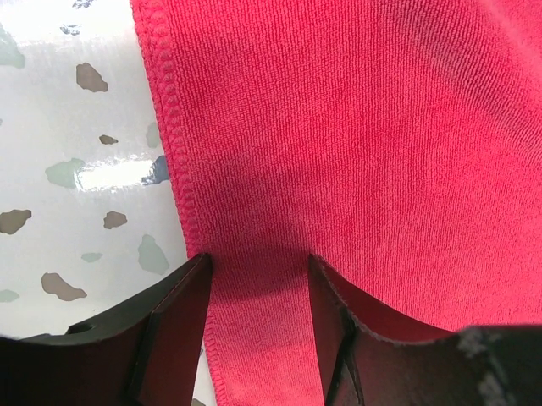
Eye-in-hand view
gap fingertips the cloth located at (362, 134) - 7.0 centimetres
